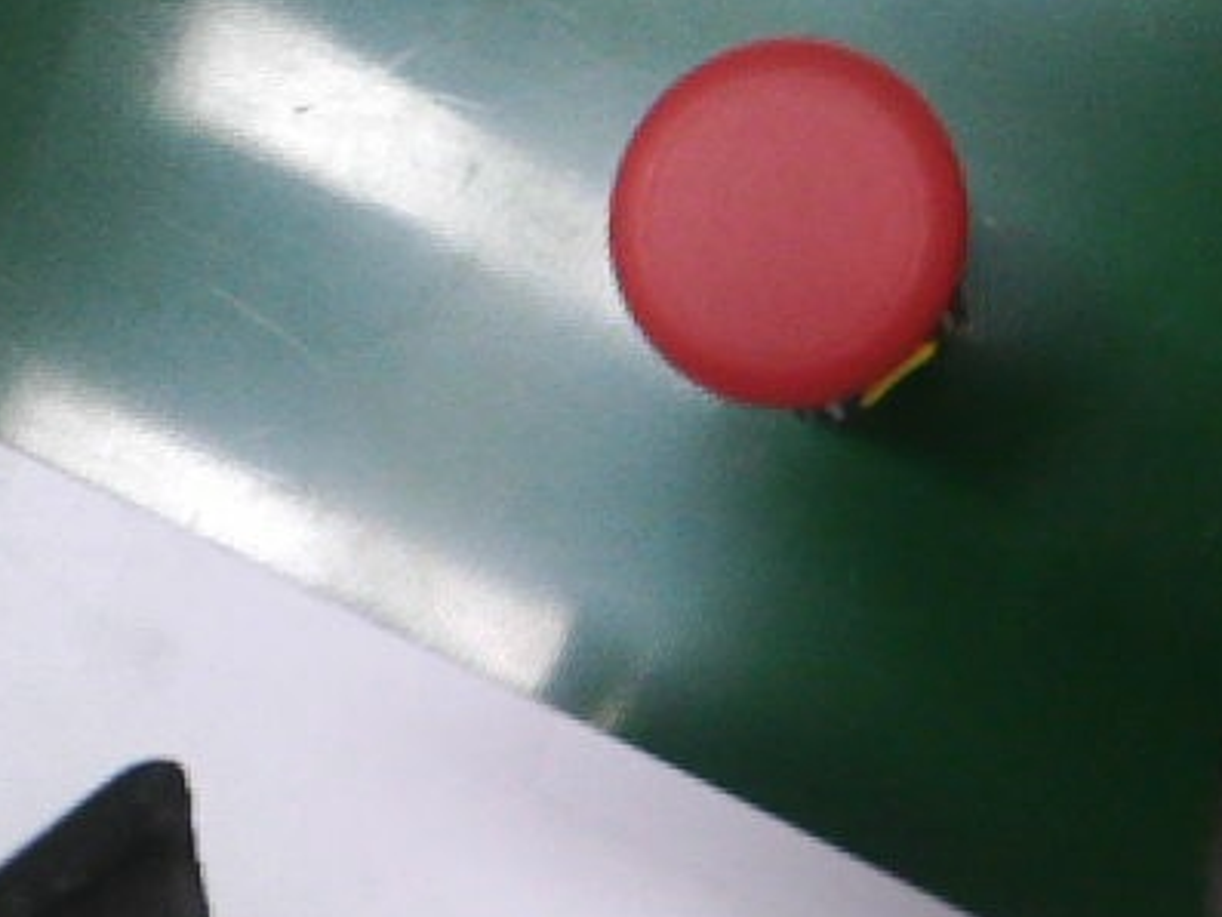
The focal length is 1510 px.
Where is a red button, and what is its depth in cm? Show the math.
Location: (792, 226)
Edges: (766, 408), (812, 41)
Span in pixels = sqrt((812 - 766)^2 + (408 - 41)^2) = 370 px
True span: about 3.0 cm
Depth = focal length * true span / span in pixels = 1510 * 3.0 / 370 = 12.2 cm
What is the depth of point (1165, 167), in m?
0.225
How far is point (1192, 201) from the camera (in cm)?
22.5
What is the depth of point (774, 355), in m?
0.124
